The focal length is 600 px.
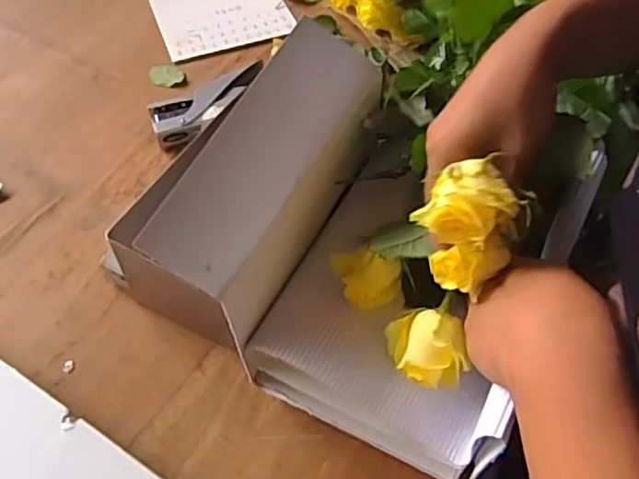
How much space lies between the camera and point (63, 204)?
574 millimetres

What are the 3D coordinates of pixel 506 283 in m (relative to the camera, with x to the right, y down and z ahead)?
(0.097, 0.023, 0.312)

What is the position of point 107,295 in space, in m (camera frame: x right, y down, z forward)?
(-0.182, 0.048, 0.516)

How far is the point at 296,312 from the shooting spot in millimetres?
423

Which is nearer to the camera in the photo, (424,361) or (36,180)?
(424,361)

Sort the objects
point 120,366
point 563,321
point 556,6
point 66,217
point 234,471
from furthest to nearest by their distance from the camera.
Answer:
point 66,217
point 120,366
point 234,471
point 556,6
point 563,321

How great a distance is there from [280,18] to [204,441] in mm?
521

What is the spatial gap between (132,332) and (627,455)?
38.4 centimetres

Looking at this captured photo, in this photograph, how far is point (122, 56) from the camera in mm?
723

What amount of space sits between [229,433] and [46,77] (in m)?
0.47

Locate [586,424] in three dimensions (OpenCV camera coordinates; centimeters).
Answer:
(10.4, 7.2, 23.4)

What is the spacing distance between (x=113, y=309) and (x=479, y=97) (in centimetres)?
34.6

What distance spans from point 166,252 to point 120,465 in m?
0.19

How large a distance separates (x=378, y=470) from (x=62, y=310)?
0.955ft

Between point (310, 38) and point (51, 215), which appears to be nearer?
point (310, 38)

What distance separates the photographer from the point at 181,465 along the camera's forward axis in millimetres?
438

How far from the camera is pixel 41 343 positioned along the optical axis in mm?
492

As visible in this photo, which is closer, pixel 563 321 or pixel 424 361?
pixel 563 321

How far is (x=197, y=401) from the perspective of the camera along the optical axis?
0.47 m

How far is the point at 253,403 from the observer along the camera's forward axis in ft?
1.53

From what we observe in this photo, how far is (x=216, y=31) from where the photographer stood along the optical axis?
732mm

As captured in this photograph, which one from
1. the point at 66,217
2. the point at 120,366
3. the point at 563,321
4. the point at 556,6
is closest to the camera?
the point at 563,321

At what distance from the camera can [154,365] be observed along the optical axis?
48.3 centimetres
